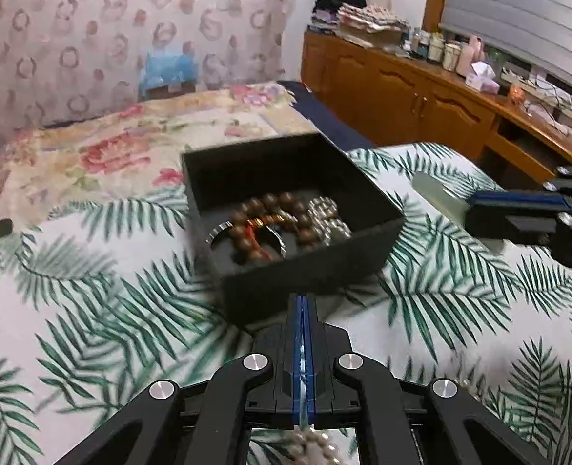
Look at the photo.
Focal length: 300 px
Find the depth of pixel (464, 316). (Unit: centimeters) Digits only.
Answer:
20.0
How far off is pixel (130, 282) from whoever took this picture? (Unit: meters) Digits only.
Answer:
0.202
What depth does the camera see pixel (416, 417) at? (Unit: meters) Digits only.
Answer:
0.063
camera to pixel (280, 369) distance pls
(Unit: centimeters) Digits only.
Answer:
8.2
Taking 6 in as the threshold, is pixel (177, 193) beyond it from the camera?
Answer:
Yep.
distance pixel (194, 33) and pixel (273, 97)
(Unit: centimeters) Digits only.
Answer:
90.3
